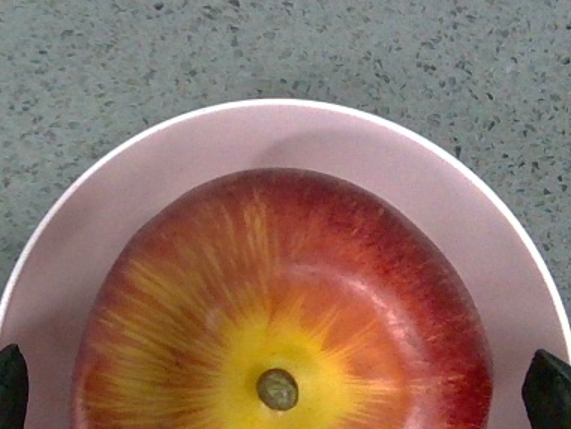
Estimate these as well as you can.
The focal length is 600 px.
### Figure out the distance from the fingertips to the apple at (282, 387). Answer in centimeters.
about 1.1cm

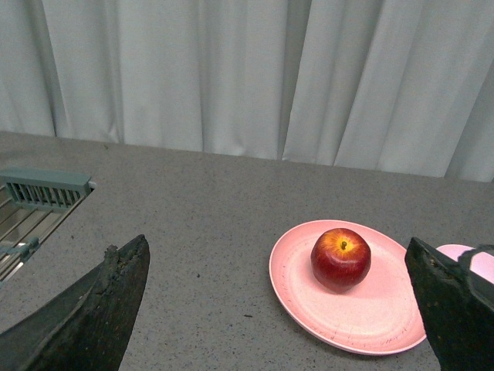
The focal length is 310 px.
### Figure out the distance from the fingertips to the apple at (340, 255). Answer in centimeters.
about 32.3cm

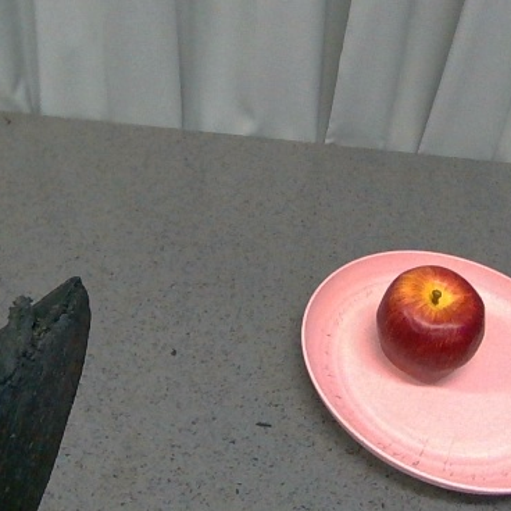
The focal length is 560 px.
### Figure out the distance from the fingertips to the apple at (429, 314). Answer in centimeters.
about 32.1cm

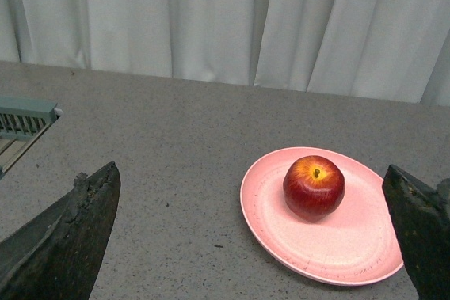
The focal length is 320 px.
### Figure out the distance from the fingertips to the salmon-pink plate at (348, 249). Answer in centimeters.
about 36.3cm

